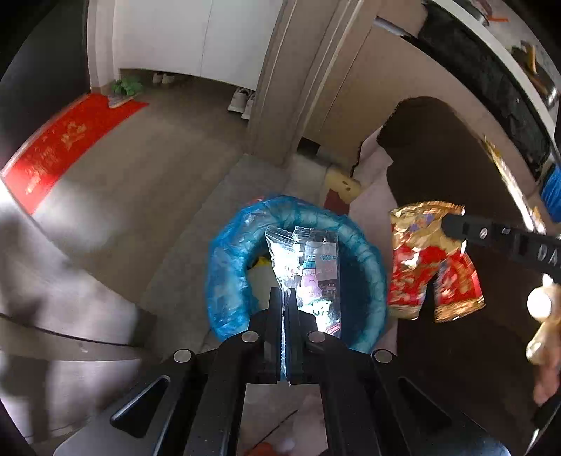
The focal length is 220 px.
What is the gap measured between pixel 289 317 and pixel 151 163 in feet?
2.464

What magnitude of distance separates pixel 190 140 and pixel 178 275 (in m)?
0.525

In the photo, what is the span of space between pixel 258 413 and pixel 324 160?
0.909 m

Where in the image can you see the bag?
(431, 266)

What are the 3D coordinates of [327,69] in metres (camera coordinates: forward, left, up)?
(0.431, -0.120, 0.441)

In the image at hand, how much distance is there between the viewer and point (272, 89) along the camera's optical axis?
20.24 inches

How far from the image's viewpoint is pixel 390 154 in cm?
41.5

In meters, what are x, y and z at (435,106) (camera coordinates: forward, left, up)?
(0.268, -0.287, 0.245)

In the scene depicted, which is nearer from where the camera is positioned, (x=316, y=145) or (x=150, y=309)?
(x=150, y=309)

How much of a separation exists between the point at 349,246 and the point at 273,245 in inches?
8.15

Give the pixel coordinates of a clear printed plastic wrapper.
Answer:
[309, 266]

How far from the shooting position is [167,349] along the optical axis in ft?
1.297

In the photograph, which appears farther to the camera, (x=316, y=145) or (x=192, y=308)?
(x=316, y=145)

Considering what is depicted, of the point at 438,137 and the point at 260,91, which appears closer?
the point at 438,137

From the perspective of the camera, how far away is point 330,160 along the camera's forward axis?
849mm

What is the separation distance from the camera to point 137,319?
0.937 feet

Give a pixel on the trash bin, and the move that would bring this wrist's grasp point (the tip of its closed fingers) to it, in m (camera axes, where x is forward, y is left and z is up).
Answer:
(224, 274), offset (0.100, 0.063, -0.006)

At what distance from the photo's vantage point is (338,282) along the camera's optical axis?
0.150 m

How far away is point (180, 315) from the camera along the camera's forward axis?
444 mm

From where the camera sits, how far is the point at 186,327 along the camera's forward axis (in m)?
0.436
